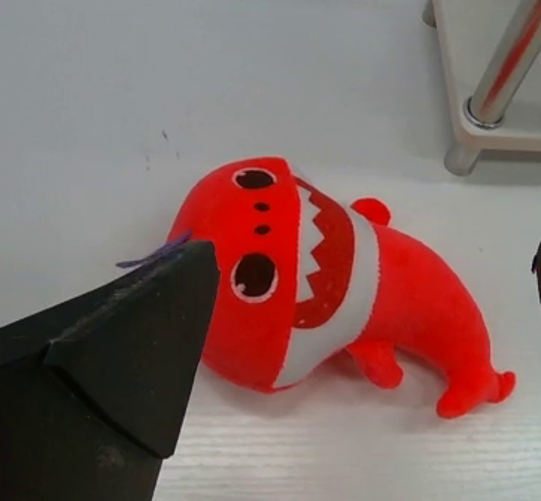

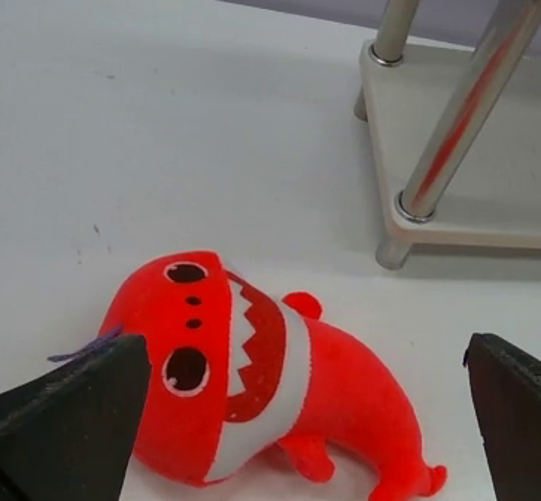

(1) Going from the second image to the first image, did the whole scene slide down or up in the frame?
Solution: Up.
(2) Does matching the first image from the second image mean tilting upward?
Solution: No.
